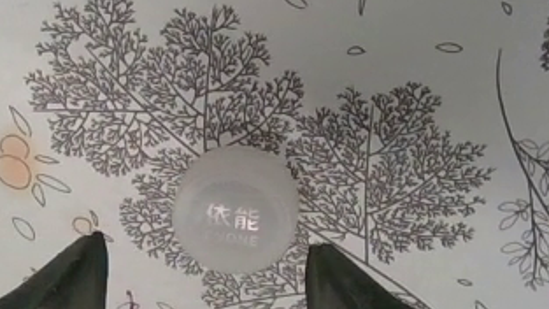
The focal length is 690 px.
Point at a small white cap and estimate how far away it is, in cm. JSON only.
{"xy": [235, 211], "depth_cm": 17.1}
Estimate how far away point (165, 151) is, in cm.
18.3
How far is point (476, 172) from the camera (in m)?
0.17
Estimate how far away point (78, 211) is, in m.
0.20
